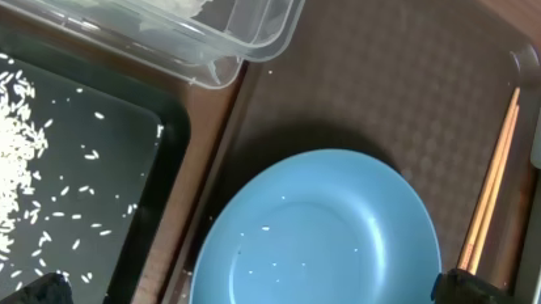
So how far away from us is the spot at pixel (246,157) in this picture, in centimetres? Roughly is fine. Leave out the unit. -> 32
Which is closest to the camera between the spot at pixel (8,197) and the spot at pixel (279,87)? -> spot at pixel (8,197)
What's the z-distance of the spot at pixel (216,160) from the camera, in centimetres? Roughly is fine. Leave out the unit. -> 31
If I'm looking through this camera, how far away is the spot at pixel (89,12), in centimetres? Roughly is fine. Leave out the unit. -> 26
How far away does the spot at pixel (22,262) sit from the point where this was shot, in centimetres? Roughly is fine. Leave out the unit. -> 26
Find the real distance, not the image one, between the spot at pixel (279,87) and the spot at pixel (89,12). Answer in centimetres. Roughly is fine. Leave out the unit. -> 15
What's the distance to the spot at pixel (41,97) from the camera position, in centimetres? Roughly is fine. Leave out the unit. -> 26
